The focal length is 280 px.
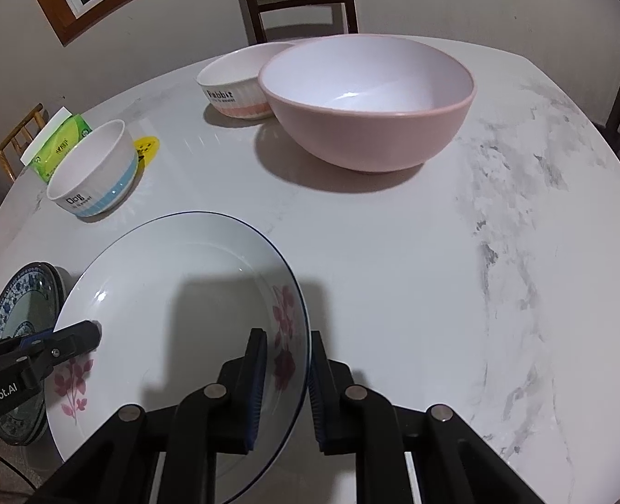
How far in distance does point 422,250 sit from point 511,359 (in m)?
0.092

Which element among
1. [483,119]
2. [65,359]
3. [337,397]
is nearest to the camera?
[337,397]

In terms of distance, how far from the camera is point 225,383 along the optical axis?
0.260 feet

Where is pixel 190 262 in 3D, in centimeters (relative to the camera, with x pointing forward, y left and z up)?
(15.9, 7.2, -0.6)

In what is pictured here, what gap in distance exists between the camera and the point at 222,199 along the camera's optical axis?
8.71 inches

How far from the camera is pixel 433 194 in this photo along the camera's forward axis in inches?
7.70

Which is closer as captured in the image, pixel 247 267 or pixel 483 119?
pixel 247 267

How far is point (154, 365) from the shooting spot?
136mm

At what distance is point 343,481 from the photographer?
0.361 ft

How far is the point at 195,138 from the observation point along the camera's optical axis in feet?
0.919

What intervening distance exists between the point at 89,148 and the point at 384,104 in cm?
32.7

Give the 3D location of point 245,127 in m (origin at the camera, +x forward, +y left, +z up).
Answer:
(0.274, 0.066, 0.133)

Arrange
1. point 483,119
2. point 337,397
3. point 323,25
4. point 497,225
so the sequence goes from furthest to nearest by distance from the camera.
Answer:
point 323,25
point 483,119
point 497,225
point 337,397

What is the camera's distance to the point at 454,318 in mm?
148

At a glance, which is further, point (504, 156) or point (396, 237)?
point (504, 156)

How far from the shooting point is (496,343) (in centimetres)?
13.6

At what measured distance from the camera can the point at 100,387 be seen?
0.403 ft

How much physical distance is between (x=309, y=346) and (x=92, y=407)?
14.3 cm

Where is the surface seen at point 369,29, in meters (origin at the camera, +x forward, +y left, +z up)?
(0.806, -0.247, 0.838)

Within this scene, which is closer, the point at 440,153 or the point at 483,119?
the point at 440,153

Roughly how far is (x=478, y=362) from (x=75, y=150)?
1.397ft

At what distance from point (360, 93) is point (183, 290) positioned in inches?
8.72

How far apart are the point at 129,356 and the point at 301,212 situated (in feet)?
0.498
